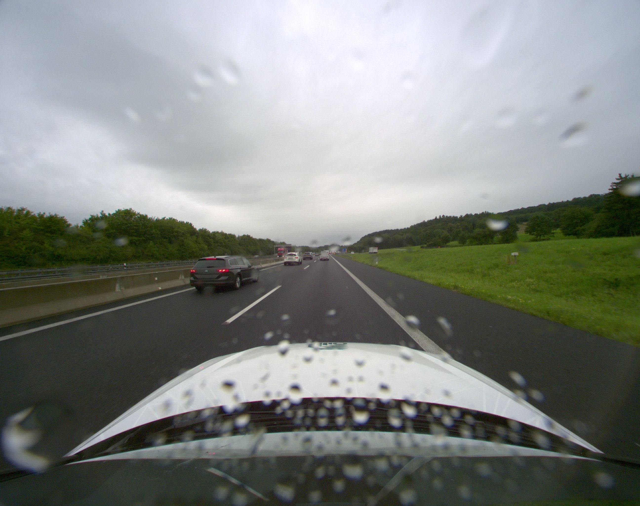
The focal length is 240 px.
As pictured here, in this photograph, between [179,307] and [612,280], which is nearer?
[179,307]

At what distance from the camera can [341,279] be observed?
13282mm

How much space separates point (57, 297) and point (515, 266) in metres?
18.0

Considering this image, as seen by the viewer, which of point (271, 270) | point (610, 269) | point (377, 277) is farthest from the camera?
point (271, 270)

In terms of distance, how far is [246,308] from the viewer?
6701 millimetres

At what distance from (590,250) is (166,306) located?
1852 cm

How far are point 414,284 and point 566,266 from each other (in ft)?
20.6

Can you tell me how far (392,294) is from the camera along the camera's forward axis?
8469 millimetres

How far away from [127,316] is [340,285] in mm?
7676

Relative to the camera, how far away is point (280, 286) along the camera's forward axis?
1108 cm

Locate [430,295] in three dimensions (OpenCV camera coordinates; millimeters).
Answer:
(3705, 1505, 8414)

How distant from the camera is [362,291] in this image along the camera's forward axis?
9341mm

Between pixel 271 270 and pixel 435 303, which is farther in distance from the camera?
pixel 271 270

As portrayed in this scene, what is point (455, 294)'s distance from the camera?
8311mm

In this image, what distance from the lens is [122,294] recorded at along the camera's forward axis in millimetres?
8315

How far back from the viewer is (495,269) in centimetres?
1341

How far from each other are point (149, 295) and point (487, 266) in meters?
17.0

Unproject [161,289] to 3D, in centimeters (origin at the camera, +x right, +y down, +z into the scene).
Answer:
(-692, 159, 1017)

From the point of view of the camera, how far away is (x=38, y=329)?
503 cm

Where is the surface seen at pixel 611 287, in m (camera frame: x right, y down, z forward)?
(8.70, 1.07, 7.26)

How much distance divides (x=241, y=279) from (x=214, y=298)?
255cm

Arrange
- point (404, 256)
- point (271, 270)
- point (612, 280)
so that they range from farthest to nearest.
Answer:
point (404, 256) > point (271, 270) > point (612, 280)

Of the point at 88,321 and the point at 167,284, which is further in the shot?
the point at 167,284
